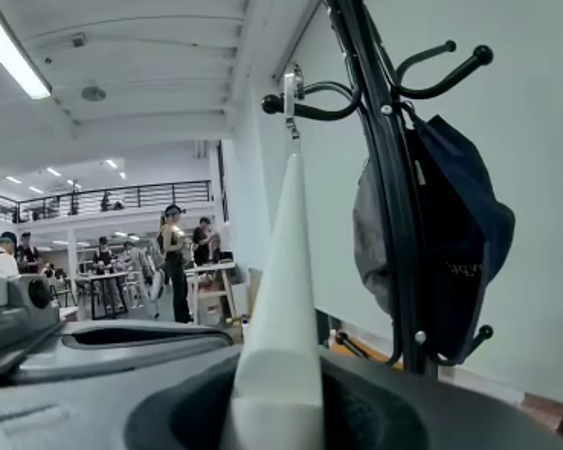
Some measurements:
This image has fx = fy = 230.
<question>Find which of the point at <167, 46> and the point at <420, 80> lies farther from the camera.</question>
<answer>point at <167, 46></answer>
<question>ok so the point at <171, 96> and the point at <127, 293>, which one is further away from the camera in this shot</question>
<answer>point at <127, 293></answer>
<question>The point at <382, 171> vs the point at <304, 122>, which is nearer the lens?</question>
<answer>point at <382, 171></answer>
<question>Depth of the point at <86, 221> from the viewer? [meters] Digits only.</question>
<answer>3.52</answer>
